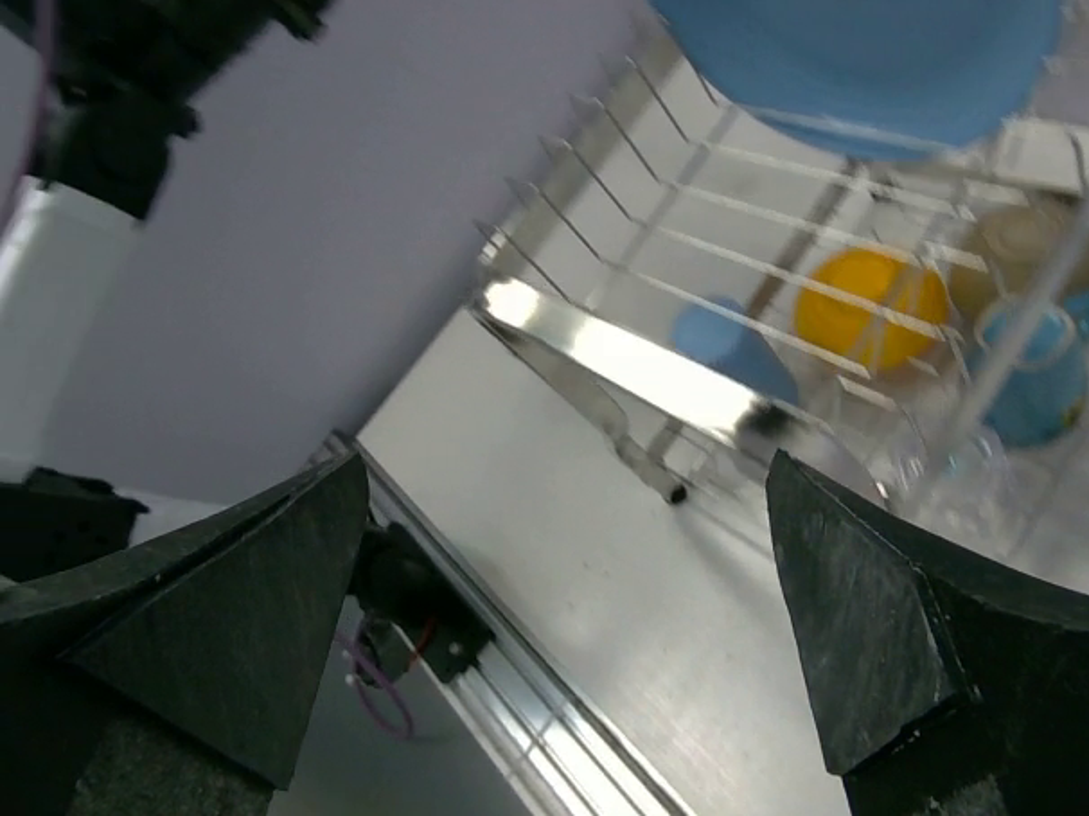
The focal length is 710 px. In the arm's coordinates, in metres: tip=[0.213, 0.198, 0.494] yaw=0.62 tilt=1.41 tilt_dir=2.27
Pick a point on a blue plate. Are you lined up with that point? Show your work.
Blue plate: at (911, 47)
Spot straight below the gripper: (885, 693)
Gap right in the image ≈ 0.106 m
Gap up in the image ≈ 0.234 m
Image right, in the arm's axes = (cos(yaw), sin(yaw)) = (cos(0.62), sin(0.62)) = (0.814, 0.581)
Image up, in the arm's axes = (-sin(yaw), cos(yaw)) = (-0.581, 0.814)
Move = gap right × image right + gap up × image up = 0.106 × (0.814, 0.581) + 0.234 × (-0.581, 0.814) = (-0.050, 0.252) m
New position = tip + move = (0.213, 0.198) + (-0.050, 0.252) = (0.163, 0.450) m
Length of the move = √((-0.050)² + 0.252²) = 0.257 m
Lined up (within 0.02 m)? 0.257 ≥ 0.02, so no
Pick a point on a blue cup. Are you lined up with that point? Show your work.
Blue cup: at (716, 340)
Spot straight below the gripper: (885, 693)
Gap right in the image ≈ -0.053 m
Gap up in the image ≈ 0.227 m
Image right, in the arm's axes = (cos(yaw), sin(yaw)) = (cos(0.62), sin(0.62)) = (0.814, 0.581)
Image up, in the arm's axes = (-sin(yaw), cos(yaw)) = (-0.581, 0.814)
Move = gap right × image right + gap up × image up = -0.053 × (0.814, 0.581) + 0.227 × (-0.581, 0.814) = (-0.175, 0.154) m
New position = tip + move = (0.213, 0.198) + (-0.175, 0.154) = (0.038, 0.352) m
Length of the move = √((-0.175)² + 0.154²) = 0.233 m
Lined up (within 0.02 m)? 0.233 ≥ 0.02, so no
